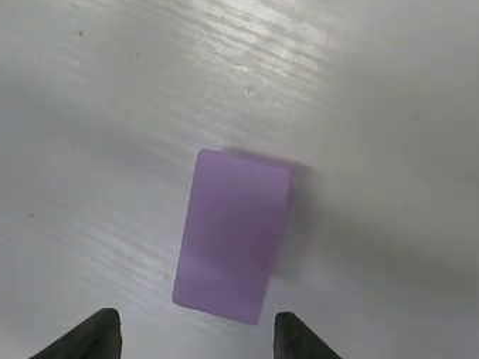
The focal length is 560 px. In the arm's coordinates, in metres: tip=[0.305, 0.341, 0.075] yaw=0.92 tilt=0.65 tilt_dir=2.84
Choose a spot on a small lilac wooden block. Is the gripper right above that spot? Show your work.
Small lilac wooden block: at (234, 234)
Spot straight below the gripper: (225, 286)
Error right in the image ≈ 0.003 m
Error up in the image ≈ 0.017 m
Image right, in the arm's axes = (cos(yaw), sin(yaw)) = (cos(0.92), sin(0.92)) = (0.606, 0.796)
Image up, in the arm's axes = (-sin(yaw), cos(yaw)) = (-0.796, 0.606)
Move = error right × image right + error up × image up = 0.003 × (0.606, 0.796) + 0.017 × (-0.796, 0.606) = (-0.012, 0.013) m
Target = tip + move = (0.305, 0.341) + (-0.012, 0.013) = (0.293, 0.354) m
Distance to move = √((-0.012)² + 0.013²) = 0.018 m
Lined up (within 0.02 m)? 0.018 < 0.02, so yes
